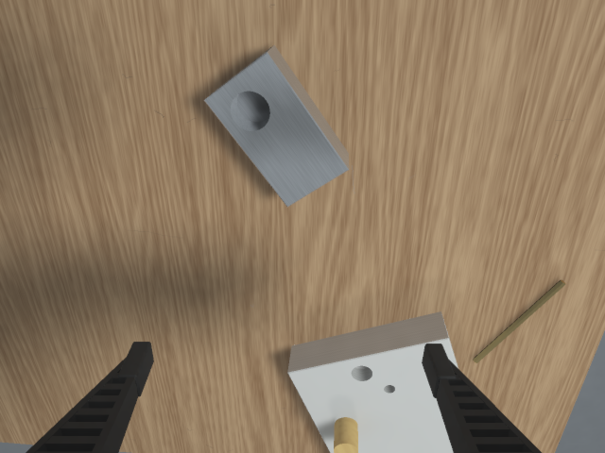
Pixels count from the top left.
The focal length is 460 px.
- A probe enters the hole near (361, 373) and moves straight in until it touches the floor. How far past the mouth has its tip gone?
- 1 cm.
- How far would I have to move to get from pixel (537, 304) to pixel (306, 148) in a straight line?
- 16 cm.
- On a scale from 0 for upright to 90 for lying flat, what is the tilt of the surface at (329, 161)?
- 90°.
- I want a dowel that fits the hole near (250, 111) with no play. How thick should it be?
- 2 cm.
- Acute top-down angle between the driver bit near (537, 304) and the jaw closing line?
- 61°.
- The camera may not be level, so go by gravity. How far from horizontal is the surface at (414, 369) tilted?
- 0°.
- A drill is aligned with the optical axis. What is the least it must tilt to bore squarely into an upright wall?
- 61°.
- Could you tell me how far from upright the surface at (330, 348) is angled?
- 0°.
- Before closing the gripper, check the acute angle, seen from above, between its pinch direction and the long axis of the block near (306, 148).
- 53°.
